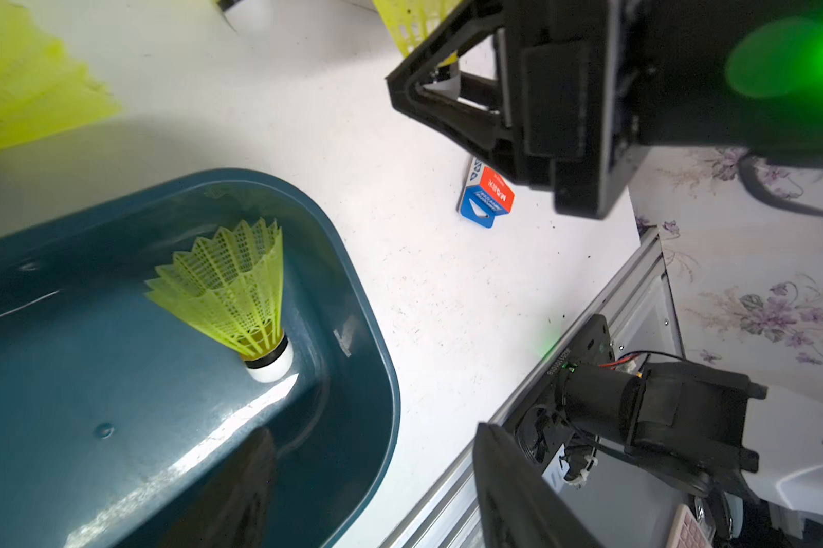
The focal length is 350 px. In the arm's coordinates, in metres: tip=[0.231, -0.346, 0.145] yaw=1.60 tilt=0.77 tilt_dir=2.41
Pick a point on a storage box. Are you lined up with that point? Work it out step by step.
Storage box: pixel (52, 396)
Where the gripper would land if it went straight down: (270, 359)
Gap right in the picture ≈ -0.088 m
Gap up in the picture ≈ -0.009 m
Picture right, in the arm's axes = (cos(yaw), sin(yaw)) = (cos(1.60), sin(1.60)) = (-0.029, 1.000)
Picture up, in the arm's axes = (-sin(yaw), cos(yaw)) = (-1.000, -0.029)
Move = gap right × picture right + gap up × picture up = -0.088 × (-0.029, 1.000) + (-0.009) × (-1.000, -0.029) = (0.012, -0.088) m
Target = tip + move = (0.231, -0.346) + (0.012, -0.088) = (0.243, -0.434) m
Distance to move = √(0.012² + (-0.088)²) = 0.089 m
Lined up (within 0.02 m)? 0.089 ≥ 0.02, so no
